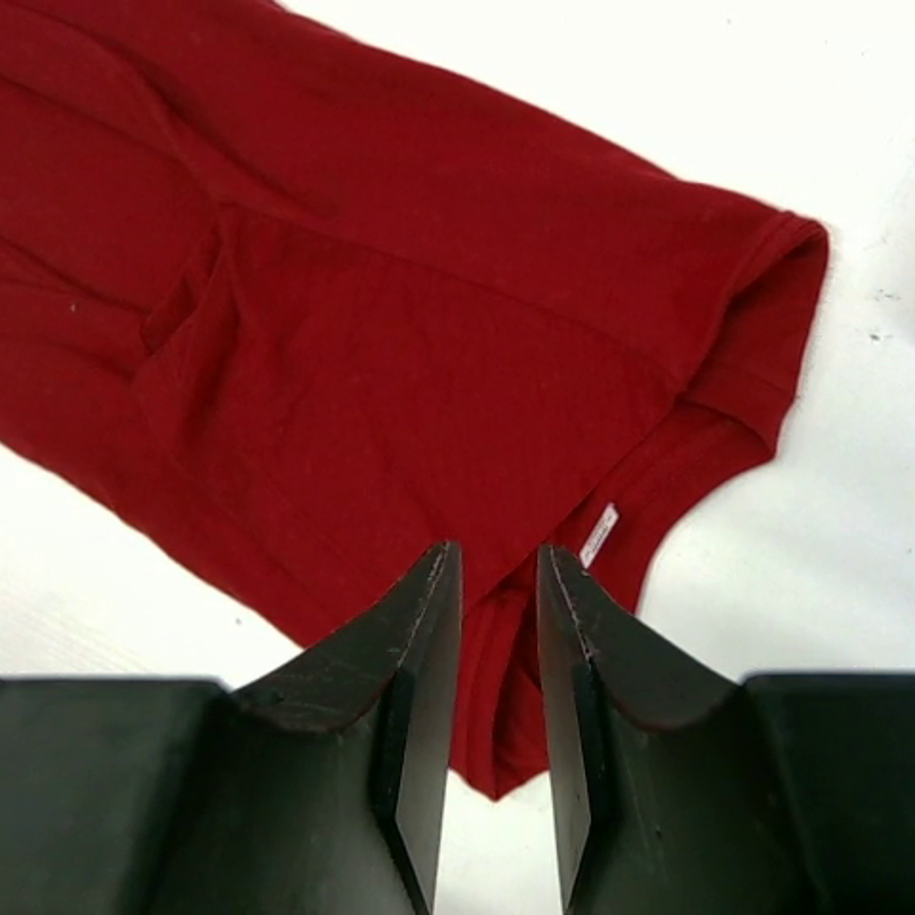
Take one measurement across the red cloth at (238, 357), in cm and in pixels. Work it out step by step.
Physical size ≈ 25.2 cm
Edges: (124, 517), (443, 73)
Size in pixels = √((443 − 124)² + (517 − 73)²) = 547 px
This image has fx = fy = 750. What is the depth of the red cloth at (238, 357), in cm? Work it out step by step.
Depth = focal length × physical size / size in pixels = 750 × 25.2 / 547 = 34.6 cm
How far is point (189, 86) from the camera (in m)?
0.342
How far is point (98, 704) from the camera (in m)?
0.033
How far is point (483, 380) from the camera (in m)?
0.324
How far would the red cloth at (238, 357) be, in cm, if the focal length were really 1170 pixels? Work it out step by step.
Depth = focal length × physical size / size in pixels = 1170 × 25.2 / 547 = 53.9 cm
